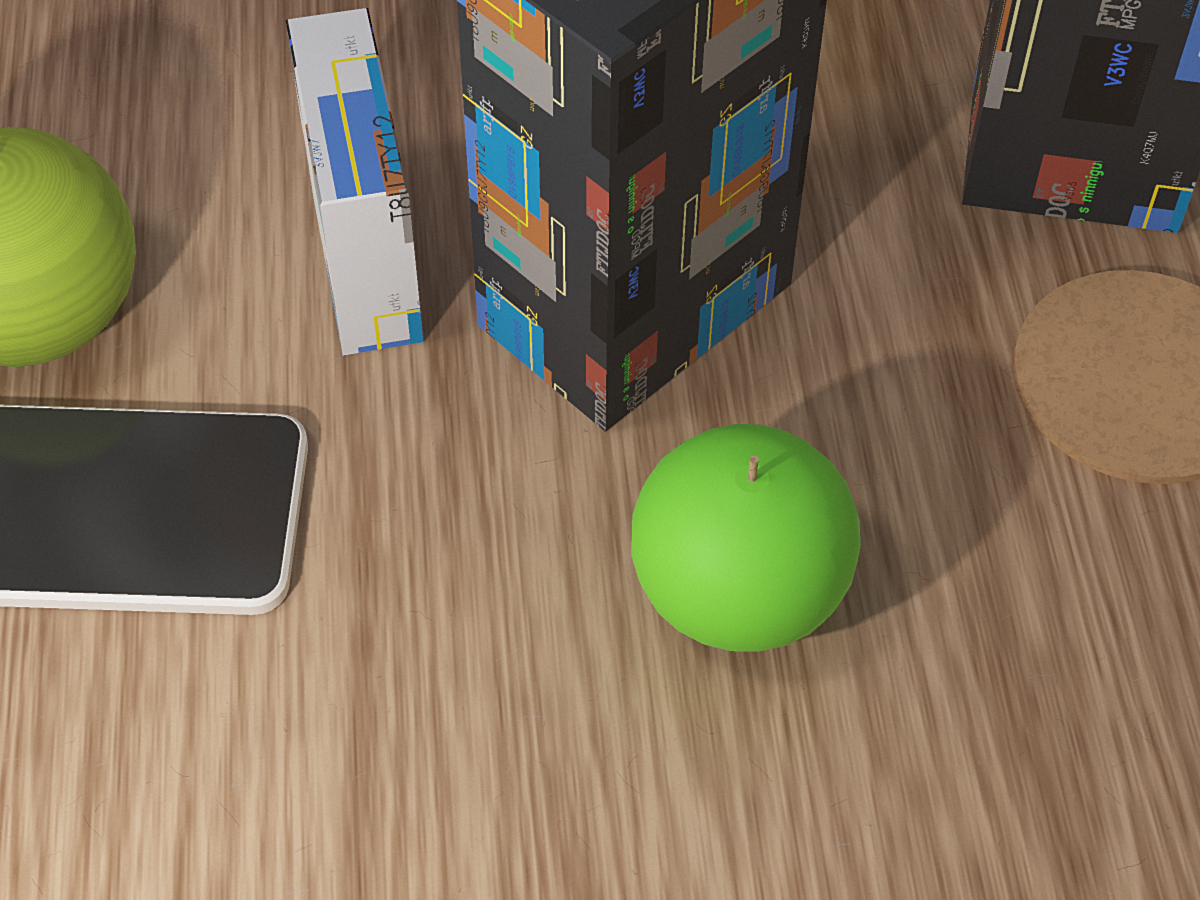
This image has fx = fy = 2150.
In camera coordinates, the box @ (356, 180) has a depth of 685 millimeters.
Between the point at (913, 694) and the point at (817, 125), the greater distance from the camera belongs to the point at (817, 125).
The point at (969, 157) is at a depth of 780 millimeters.
From the look of it, the point at (638, 739) is 661 millimeters from the camera.
The point at (515, 148) has a depth from the camera of 653 millimeters.
The camera is separated from the point at (919, 380) by 740 millimeters.
